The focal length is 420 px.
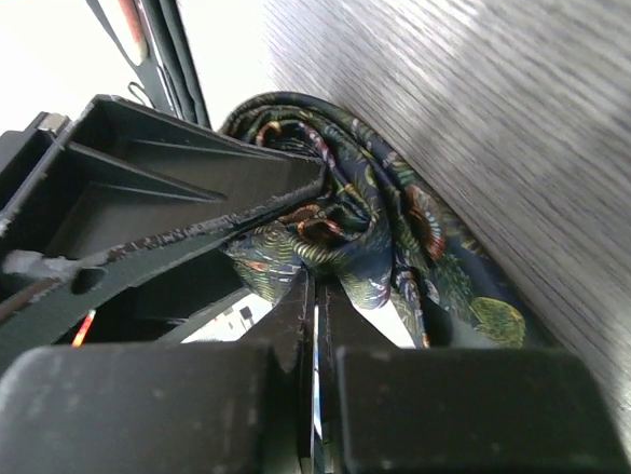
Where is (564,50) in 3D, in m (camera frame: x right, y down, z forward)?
(0.042, -0.031, 0.068)

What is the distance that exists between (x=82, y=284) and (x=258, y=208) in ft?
0.178

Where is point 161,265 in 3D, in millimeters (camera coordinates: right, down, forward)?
(-46, 8, 128)

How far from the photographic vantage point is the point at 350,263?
5.21 inches

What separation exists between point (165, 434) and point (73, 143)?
0.128 meters

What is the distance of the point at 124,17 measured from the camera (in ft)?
1.295

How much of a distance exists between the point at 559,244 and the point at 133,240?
0.116 metres

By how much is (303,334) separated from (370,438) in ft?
0.196

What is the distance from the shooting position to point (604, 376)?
0.094 metres

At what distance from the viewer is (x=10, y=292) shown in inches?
4.53

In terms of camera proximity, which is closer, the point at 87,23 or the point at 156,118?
the point at 156,118

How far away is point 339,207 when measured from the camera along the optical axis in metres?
0.141

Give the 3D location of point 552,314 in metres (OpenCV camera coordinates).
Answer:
(0.058, 0.019, 0.100)

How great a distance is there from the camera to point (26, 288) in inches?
4.16

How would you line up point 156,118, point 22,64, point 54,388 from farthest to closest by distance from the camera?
point 22,64
point 156,118
point 54,388

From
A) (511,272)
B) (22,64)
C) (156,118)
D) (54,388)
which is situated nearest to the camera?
(54,388)

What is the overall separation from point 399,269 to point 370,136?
0.150 ft

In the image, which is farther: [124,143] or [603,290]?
[124,143]

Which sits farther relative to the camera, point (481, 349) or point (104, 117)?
point (104, 117)

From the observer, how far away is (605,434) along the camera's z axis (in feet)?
0.100

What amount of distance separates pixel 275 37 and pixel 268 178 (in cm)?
6.4

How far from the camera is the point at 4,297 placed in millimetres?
114

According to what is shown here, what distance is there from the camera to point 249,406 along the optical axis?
0.034 meters
